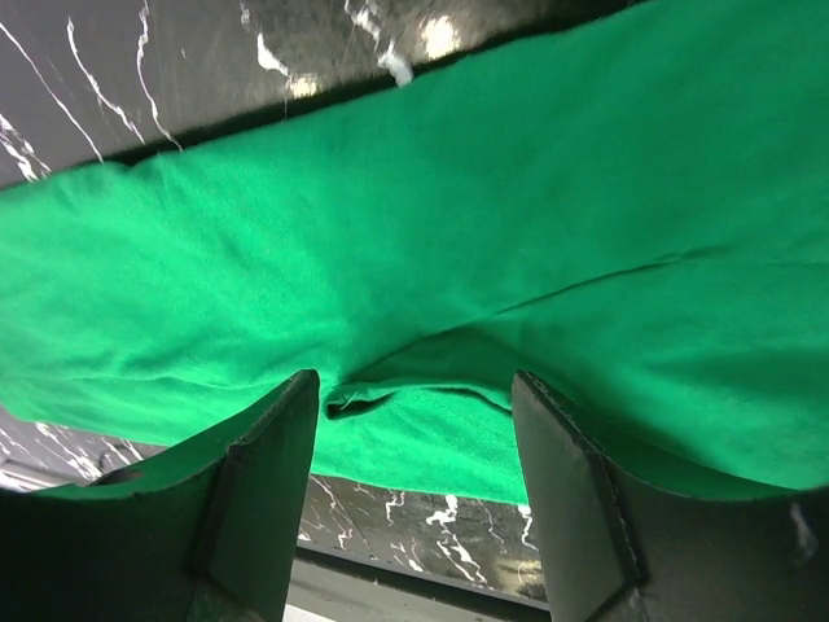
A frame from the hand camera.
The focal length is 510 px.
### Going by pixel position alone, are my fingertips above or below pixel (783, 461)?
above

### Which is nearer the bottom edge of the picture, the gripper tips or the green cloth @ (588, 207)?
the gripper tips

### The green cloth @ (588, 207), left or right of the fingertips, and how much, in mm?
right by 43 mm

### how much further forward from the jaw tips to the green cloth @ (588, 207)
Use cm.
1.8 cm

